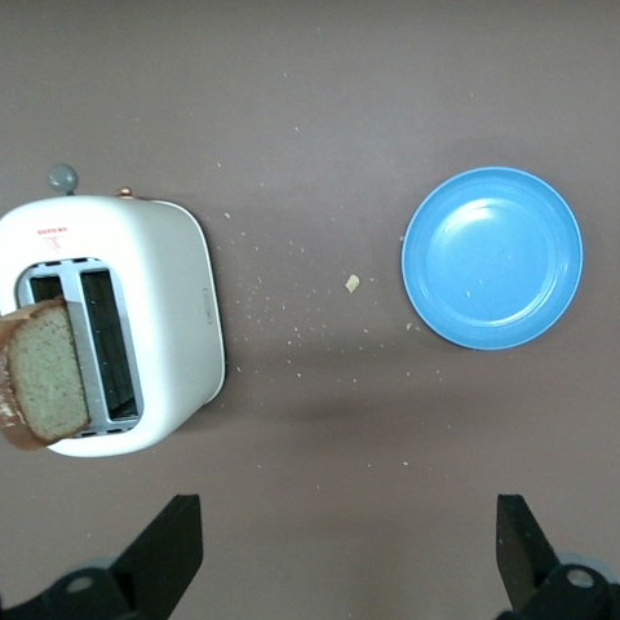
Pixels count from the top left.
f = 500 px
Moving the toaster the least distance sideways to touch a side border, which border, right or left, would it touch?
left
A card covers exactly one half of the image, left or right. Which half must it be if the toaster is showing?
right
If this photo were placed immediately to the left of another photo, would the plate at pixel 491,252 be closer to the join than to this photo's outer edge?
yes
